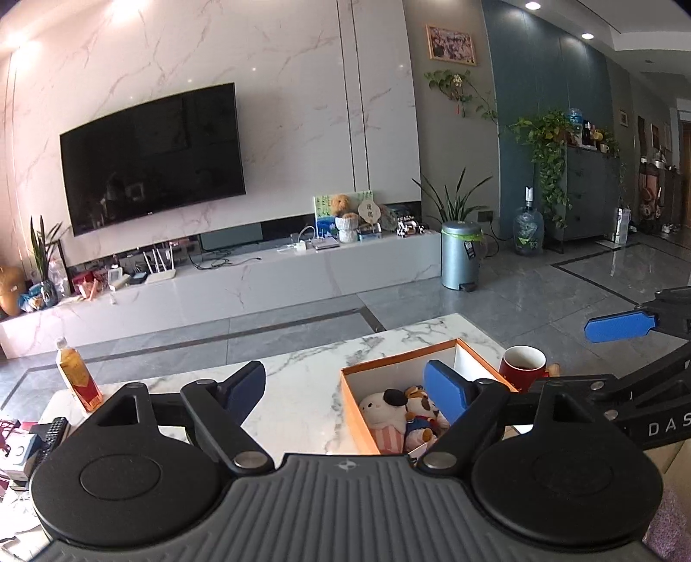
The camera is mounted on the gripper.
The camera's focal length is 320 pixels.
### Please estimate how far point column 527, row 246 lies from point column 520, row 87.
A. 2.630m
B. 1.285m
B

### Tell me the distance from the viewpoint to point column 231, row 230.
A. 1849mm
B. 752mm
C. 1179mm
A

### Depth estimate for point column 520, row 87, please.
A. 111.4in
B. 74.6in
B

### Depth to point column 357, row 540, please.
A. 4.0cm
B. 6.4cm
A

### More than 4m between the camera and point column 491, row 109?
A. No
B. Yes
A

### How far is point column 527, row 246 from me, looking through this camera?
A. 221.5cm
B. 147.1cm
A

